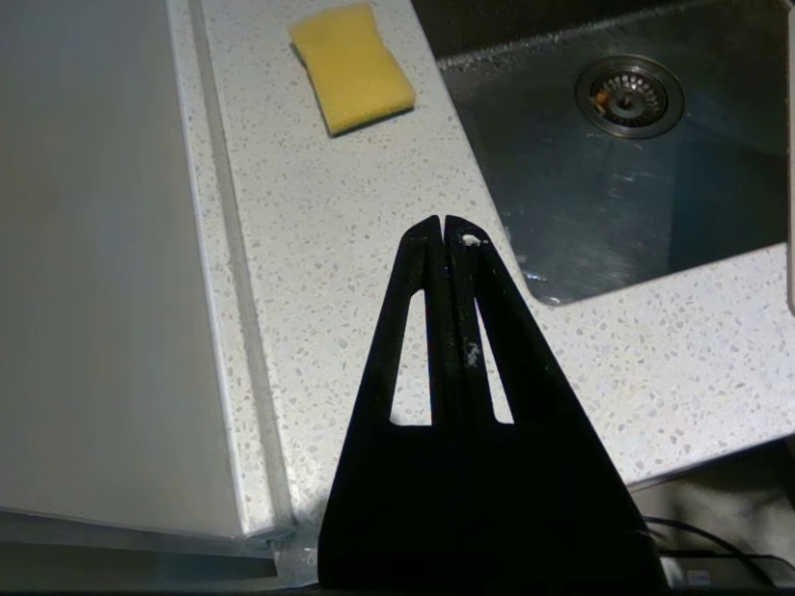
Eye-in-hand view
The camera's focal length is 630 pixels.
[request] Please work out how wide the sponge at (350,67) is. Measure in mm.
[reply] 58 mm
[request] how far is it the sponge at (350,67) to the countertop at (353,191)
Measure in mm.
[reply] 88 mm
